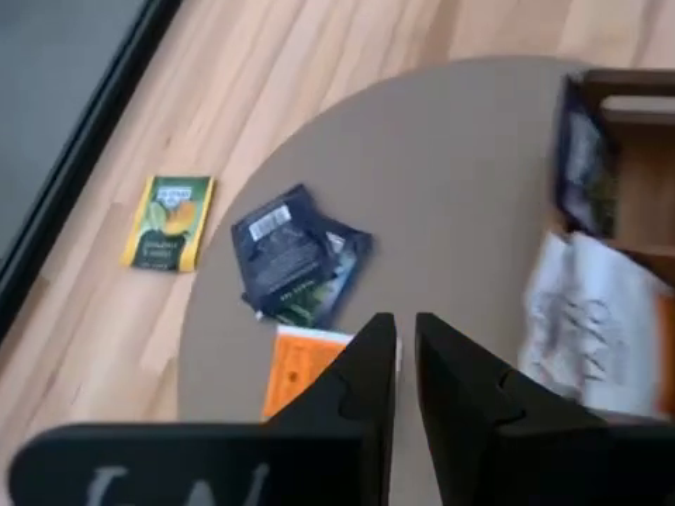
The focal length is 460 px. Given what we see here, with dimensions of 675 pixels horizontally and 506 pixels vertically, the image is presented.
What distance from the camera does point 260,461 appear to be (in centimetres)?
3.5

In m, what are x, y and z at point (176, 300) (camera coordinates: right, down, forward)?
(-0.115, 0.034, 0.332)

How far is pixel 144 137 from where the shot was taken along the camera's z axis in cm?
39.7

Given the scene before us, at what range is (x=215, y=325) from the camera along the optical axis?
313 mm

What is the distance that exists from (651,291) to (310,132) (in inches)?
9.45

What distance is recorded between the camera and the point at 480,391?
66mm

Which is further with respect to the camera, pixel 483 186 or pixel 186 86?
pixel 186 86

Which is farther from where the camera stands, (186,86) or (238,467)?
(186,86)

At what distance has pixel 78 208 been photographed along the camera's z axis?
39.5cm

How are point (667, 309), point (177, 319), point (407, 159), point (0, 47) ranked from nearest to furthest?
point (667, 309)
point (407, 159)
point (177, 319)
point (0, 47)

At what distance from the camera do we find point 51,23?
204.9cm

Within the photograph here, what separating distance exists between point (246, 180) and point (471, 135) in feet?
0.541

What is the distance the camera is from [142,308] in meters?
0.339

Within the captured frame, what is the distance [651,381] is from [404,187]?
0.175 meters

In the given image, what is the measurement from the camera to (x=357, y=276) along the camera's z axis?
0.289 meters

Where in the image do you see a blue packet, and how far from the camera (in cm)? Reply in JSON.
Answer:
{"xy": [290, 260], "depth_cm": 30.0}

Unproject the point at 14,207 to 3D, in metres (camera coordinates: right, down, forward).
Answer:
(-1.178, -0.167, 1.722)

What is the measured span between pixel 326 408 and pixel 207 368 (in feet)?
0.859
